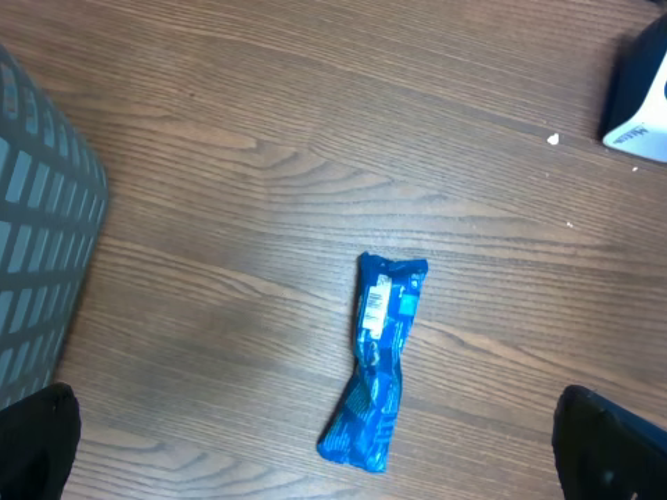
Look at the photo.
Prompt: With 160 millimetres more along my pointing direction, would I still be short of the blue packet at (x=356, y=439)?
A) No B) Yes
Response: B

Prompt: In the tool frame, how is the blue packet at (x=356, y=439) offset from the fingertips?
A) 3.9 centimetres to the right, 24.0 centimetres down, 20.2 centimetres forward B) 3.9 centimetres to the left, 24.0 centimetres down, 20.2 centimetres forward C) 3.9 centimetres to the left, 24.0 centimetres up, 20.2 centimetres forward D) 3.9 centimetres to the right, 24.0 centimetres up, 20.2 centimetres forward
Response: A

